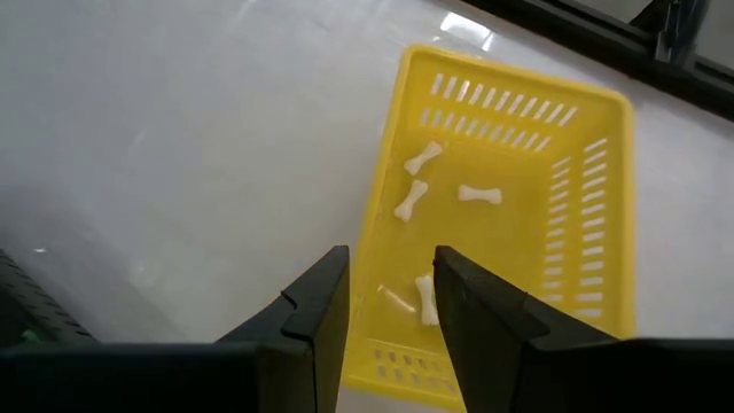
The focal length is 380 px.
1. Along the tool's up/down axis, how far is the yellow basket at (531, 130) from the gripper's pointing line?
Measured in the wrist cam image, the yellow basket's vertical distance from the end effector's aim line is 2.1 cm up.
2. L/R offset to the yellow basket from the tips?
To line the gripper up with the yellow basket, it needs to move 8.1 cm to the right.
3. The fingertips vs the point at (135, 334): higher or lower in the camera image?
In the camera image, the fingertips appear higher than the point at (135, 334).
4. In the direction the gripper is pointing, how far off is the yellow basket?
The fingertips would draw even with the yellow basket after a forward move of 11.1 cm.
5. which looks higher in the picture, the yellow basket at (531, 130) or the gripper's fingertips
The yellow basket at (531, 130) is higher in the picture.
